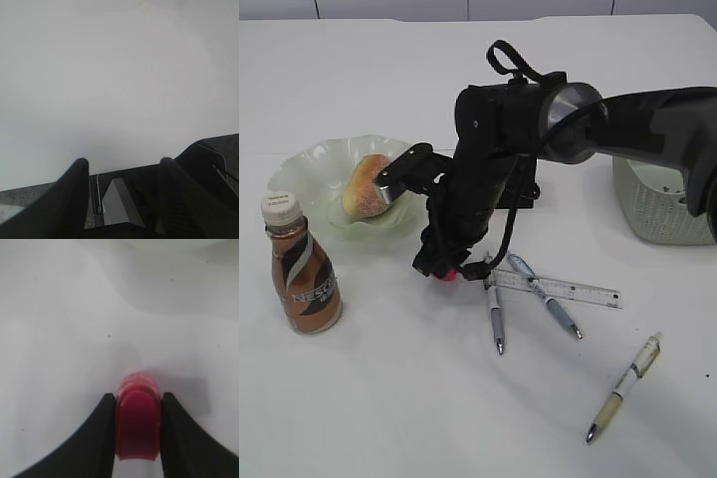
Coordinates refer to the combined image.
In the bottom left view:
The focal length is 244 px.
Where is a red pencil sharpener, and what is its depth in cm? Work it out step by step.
Pixel: (138, 430)
Opposite edges: (116, 416), (159, 416)
Apparent size = 159 − 116 = 43 px
True size ≈ 1.9 cm
Depth = focal length × true size / apparent size = 244 × 1.9 / 43 = 10.8 cm
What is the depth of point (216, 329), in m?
0.131
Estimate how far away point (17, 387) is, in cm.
13.4
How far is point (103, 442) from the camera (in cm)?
8.0
